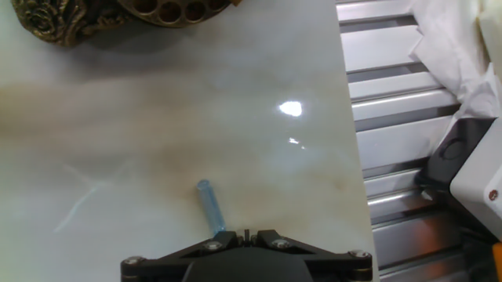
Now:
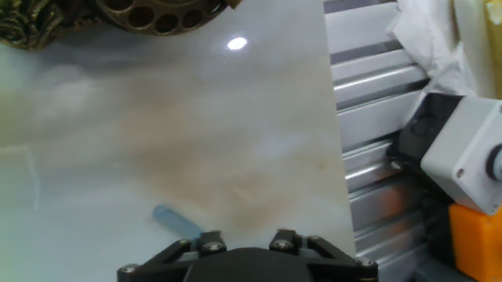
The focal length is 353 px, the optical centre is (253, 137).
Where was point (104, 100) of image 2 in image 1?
[122, 99]
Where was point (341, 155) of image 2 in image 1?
[362, 177]
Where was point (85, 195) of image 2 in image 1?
[93, 188]
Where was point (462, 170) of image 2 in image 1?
[495, 192]
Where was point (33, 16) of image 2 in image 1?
[61, 8]
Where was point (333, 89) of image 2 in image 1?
[351, 107]
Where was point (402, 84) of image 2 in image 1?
[430, 109]
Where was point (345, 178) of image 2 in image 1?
[367, 203]
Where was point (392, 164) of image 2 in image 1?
[422, 193]
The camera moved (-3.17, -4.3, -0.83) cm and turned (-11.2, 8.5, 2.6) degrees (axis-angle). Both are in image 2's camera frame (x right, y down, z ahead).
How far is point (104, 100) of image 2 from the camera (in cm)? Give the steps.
Same point in image 1: (122, 99)
Lens distortion: small
Without the rotation = (122, 99) rotated by (11.2, -8.5, -2.6) degrees = (48, 29)
Shift in y = 29 - 100 = -71 px
Pixels from centre = 29 - 137 = -108 px
Depth = (focal length * move down - pixels from centre * move ahead) / shift = (353 * (-4.3) - (-108) * (-0.83)) / (-71) = (-1517.9 - 89.64) / (-71) = -1607.54 / (-71) = 22.6 cm
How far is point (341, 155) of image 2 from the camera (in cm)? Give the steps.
Same point in image 1: (362, 177)
Lens distortion: small
Without the rotation = (362, 177) rotated by (11.2, -8.5, -2.6) degrees = (307, 104)
Shift in y = 104 - 155 = -51 px
Pixels from centre = 104 - 137 = -33 px
Depth = (focal length * move down - pixels from centre * move ahead) / shift = (353 * (-4.3) - (-33) * (-0.83)) / (-51) = (-1517.9 - 27.39) / (-51) = -1545.29 / (-51) = 30.3 cm
